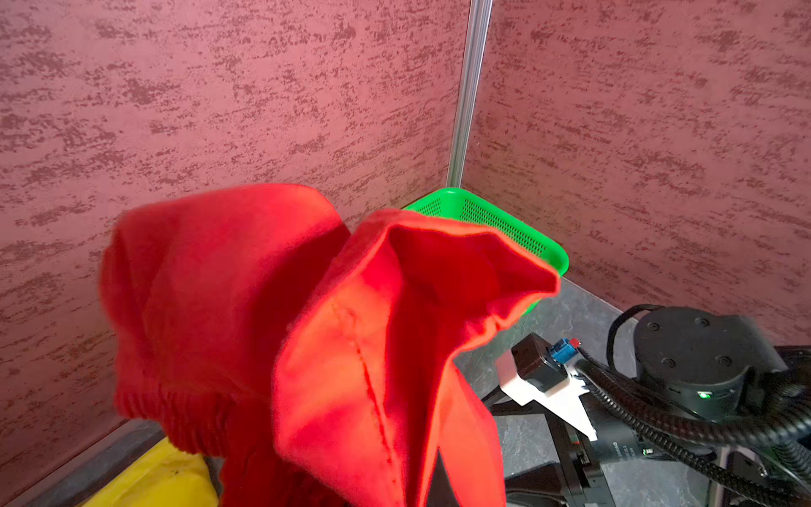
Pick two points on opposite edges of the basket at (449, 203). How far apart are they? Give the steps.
Real span ≈ 36.9 cm
Opposite edges: (425, 195), (567, 256)
Span in the image = √((567 − 425)² + (256 − 195)²) = 155 px
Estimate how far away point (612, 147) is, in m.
0.58
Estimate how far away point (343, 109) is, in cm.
50.4
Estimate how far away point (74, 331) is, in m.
0.38
